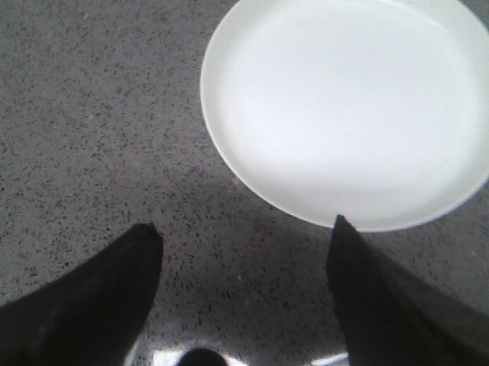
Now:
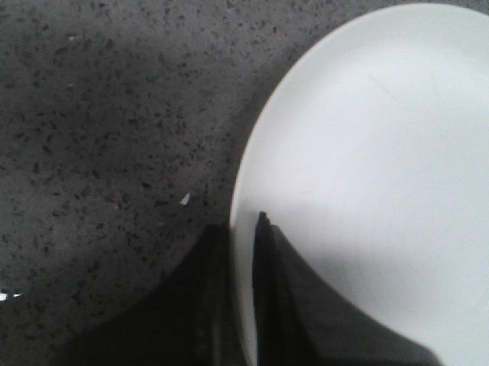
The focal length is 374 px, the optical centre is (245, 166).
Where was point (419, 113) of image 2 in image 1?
[356, 21]
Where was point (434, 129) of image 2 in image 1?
[368, 27]
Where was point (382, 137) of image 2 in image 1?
[330, 38]
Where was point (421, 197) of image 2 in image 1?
[362, 66]
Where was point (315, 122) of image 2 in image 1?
[284, 39]
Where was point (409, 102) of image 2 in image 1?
[347, 16]
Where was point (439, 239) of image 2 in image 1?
[380, 87]
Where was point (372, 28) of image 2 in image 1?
out of view
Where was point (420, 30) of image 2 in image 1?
out of view
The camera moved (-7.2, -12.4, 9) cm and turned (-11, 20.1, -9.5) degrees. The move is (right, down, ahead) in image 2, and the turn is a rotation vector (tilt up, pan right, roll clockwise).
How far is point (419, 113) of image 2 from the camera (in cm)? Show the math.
In image 1: (356, 21)
Lens distortion: small
Without the rotation = (356, 21) rotated by (11, -20.1, 9.5) degrees = (255, -48)
Parallax in x = 255 − 419 = -164 px
Pixels from centre = 255 − 245 = 10 px
Depth = (focal length × move right − pixels from centre × move ahead) / parallax = (374 × (-7.2) − 10 × 9) / (-164) = (-2692.8 − 90) / (-164) = -2782.8 / (-164) = 17.0 cm
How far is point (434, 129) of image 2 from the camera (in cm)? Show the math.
In image 1: (368, 27)
Lens distortion: small
Without the rotation = (368, 27) rotated by (11, -20.1, 9.5) degrees = (265, -37)
Parallax in x = 265 − 434 = -169 px
Pixels from centre = 265 − 245 = 20 px
Depth = (focal length × move right − pixels from centre × move ahead) / parallax = (374 × (-7.2) − 20 × 9) / (-169) = (-2692.8 − 180) / (-169) = -2872.8 / (-169) = 17.0 cm
